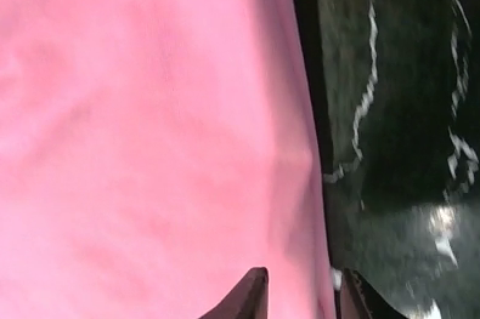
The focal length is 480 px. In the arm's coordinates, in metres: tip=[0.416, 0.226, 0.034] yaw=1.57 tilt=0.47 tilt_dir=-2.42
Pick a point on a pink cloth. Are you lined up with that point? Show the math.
Pink cloth: pixel (116, 158)
Spot straight below the gripper: (325, 239)
Error right in the picture ≈ -0.076 m
Error up in the picture ≈ 0.026 m
Picture right, in the arm's axes = (cos(yaw), sin(yaw)) = (cos(1.57), sin(1.57)) = (0.001, 1.000)
Picture up, in the arm's axes = (-sin(yaw), cos(yaw)) = (-1.000, 0.001)
Move = error right · picture right + error up · picture up = -0.076 · (0.001, 1.000) + 0.026 · (-1.000, 0.001) = (-0.026, -0.076) m
Target = tip + move = (0.416, 0.226) + (-0.026, -0.076) = (0.390, 0.150) m
Distance to move = √((-0.026)² + (-0.076)²) = 0.080 m
Lined up (within 0.02 m)? 0.080 ≥ 0.02, so no
